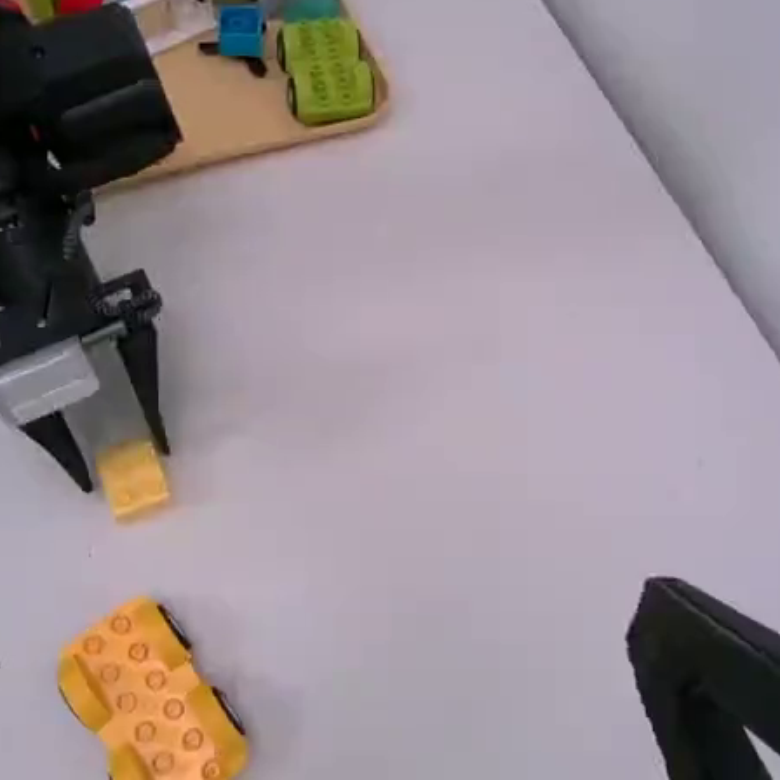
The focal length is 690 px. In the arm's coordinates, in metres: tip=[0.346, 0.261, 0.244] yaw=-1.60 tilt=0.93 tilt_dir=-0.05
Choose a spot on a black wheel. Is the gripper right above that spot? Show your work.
Black wheel: at (232, 718)
Where the gripper would land: (294, 695)
Offset right in the picture ≈ -0.029 m
Offset up in the picture ≈ -0.011 m
Picture right, in the arm's axes = (cos(yaw), sin(yaw)) = (cos(-1.60), sin(-1.60)) = (-0.029, -1.000)
Picture up, in the arm's axes = (-sin(yaw), cos(yaw)) = (1.000, -0.029)
Move = offset right * picture right + offset up * picture up = -0.029 * (-0.029, -1.000) + (-0.011) * (1.000, -0.029) = (-0.010, 0.029) m
Goal = tip + move = (0.346, 0.261) + (-0.010, 0.029) = (0.336, 0.290) m
Length of the move = sqrt((-0.010)^2 + 0.029^2) = 0.031 m
Lined up (within 0.02 m)? 0.031 >= 0.02, so no
